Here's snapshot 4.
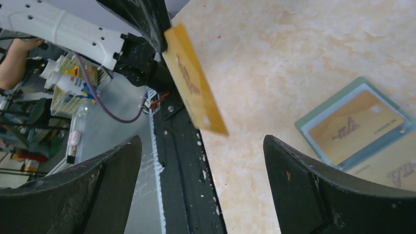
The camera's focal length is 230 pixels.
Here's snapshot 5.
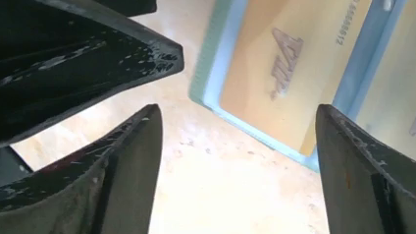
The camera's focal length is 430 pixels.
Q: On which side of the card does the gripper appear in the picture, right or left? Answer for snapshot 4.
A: left
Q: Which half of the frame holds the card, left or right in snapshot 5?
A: right
